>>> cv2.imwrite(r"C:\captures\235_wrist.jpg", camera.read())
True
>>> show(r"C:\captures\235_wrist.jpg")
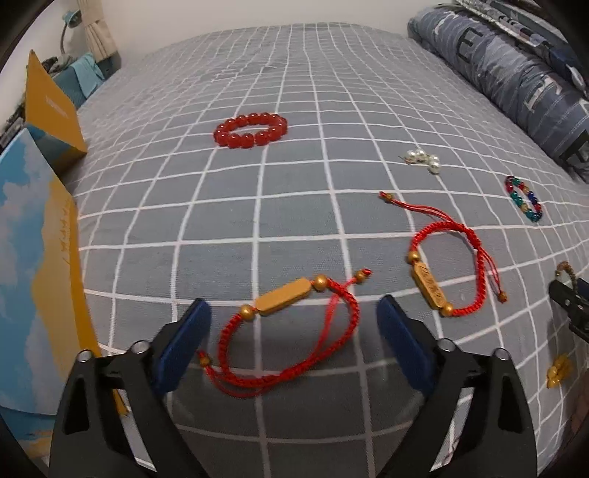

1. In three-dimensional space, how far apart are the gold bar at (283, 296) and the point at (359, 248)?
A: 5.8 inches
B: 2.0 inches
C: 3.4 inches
B
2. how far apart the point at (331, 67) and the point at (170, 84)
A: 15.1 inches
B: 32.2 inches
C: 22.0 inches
A
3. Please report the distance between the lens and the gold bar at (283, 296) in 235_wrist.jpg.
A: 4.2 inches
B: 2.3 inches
A
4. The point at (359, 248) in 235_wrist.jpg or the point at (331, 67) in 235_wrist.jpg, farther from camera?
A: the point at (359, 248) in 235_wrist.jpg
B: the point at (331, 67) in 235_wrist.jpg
B
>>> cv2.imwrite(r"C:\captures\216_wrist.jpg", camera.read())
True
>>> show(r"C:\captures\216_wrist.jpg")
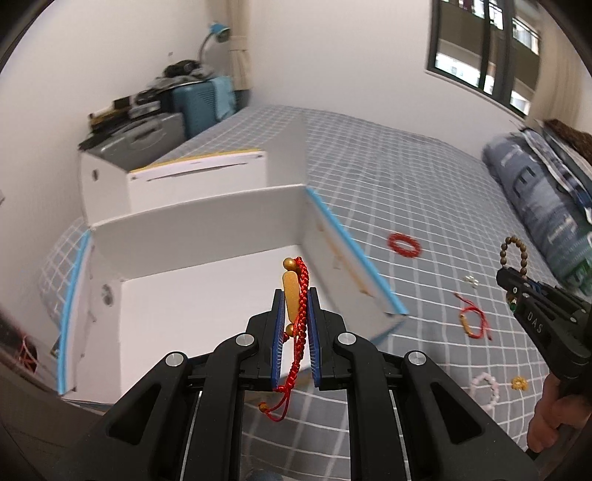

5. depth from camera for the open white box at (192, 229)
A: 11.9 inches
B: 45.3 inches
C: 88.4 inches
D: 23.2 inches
A
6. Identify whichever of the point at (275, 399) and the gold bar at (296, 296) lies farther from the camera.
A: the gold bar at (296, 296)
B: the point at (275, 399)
B
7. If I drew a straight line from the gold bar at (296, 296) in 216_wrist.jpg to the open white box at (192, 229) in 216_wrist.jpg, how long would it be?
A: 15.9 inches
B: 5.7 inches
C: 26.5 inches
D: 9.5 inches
D
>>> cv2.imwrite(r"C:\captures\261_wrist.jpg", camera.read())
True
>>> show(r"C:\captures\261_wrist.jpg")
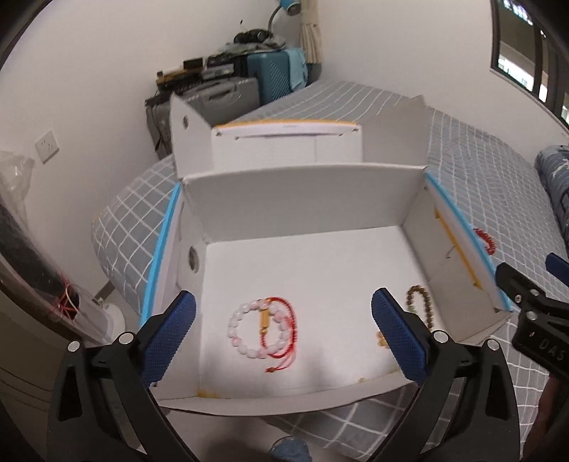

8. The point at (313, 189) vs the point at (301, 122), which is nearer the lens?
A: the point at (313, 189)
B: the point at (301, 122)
A
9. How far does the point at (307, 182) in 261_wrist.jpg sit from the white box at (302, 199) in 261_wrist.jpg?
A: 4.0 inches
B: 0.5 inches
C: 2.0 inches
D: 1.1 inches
D
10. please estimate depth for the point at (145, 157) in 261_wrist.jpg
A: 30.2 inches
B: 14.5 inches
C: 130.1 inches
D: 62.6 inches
A
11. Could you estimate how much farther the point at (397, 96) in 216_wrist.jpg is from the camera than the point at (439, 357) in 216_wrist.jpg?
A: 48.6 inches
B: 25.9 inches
B
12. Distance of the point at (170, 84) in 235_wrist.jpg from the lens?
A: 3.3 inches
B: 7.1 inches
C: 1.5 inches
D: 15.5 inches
D
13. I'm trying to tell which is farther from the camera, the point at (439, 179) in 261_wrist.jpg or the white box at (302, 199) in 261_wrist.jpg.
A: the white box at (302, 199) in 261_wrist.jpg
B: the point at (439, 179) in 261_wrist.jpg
B
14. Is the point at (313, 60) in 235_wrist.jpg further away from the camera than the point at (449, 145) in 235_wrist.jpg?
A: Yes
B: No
A
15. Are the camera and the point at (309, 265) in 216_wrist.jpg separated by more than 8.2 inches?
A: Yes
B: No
A
